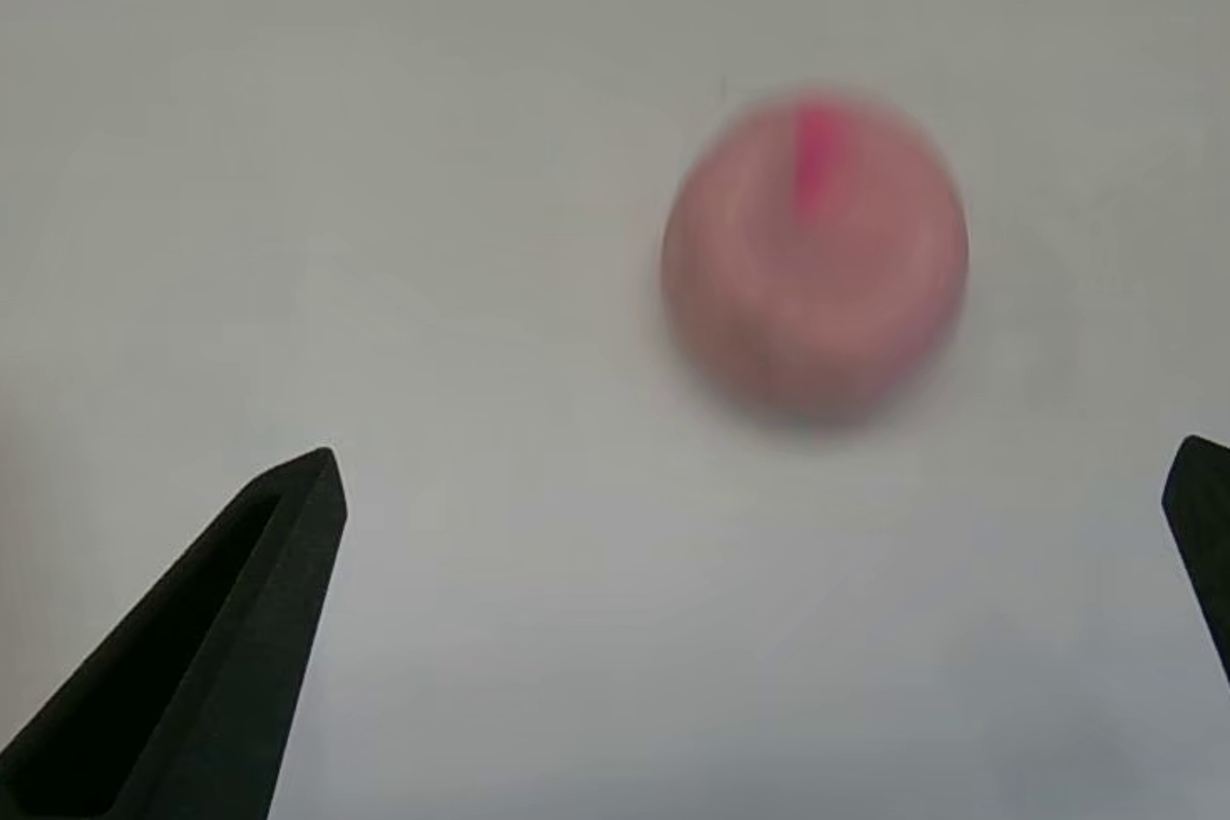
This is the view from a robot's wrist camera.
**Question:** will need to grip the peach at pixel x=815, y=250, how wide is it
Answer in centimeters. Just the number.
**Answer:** 6.6

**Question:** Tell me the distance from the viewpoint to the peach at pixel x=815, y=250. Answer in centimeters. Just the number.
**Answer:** 20.9

